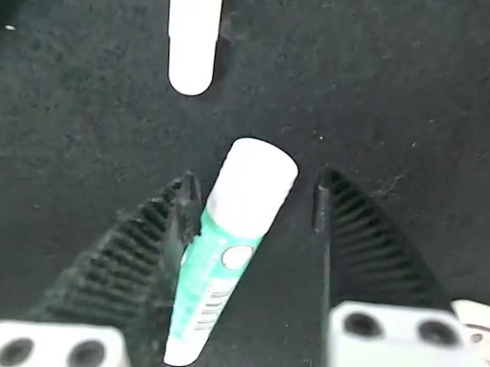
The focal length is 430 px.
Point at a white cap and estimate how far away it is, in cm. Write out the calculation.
Location: (192, 53)
Edge pixels: (190, 95), (193, 37)
Span in the image = sqrt((193 - 190)**2 + (95 - 37)**2) = 58 px
Physical span ~ 1.5 cm
Distance = focal length * physical span / span in the image = 430 * 1.5 / 58 = 11.1 cm
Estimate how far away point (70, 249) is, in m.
0.15
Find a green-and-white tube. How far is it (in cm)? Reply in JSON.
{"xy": [207, 292], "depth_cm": 12.8}
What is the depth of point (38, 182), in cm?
13.4
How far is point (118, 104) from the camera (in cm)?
12.4
